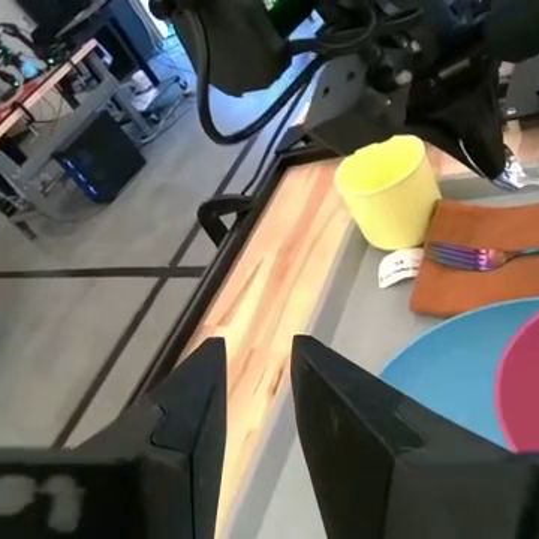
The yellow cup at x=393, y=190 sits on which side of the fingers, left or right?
Should be right.

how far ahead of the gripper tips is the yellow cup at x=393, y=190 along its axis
341 mm from the fingertips.

